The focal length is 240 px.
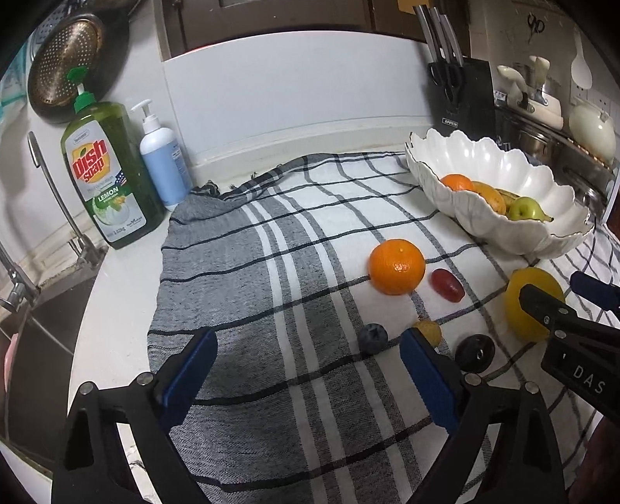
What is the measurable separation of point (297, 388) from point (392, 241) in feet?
0.42

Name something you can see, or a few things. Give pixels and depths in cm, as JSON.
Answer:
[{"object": "dark round fruit", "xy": [474, 353], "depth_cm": 11.9}, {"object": "dusky blueberry", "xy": [372, 338], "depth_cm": 14.6}]

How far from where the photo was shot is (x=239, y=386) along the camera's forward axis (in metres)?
0.14

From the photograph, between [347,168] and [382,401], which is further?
[347,168]

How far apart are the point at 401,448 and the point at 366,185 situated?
0.31 meters

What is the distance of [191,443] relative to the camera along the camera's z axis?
0.349ft

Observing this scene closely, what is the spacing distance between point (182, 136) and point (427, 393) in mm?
447

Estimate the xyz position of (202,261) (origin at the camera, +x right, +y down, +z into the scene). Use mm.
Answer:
(-116, 9, 239)

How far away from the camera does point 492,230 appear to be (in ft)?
0.57

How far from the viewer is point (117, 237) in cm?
27.8

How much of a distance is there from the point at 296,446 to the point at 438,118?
22.78 inches

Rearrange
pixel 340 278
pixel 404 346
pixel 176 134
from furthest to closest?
1. pixel 176 134
2. pixel 340 278
3. pixel 404 346

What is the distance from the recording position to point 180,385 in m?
0.07

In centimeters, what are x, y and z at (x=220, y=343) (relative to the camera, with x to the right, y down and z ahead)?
(-6.9, 7.0, 16.7)

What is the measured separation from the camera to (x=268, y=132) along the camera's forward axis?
0.39m

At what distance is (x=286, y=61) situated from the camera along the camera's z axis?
1.012ft

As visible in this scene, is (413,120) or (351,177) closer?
(351,177)

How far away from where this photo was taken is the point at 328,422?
11.8 cm
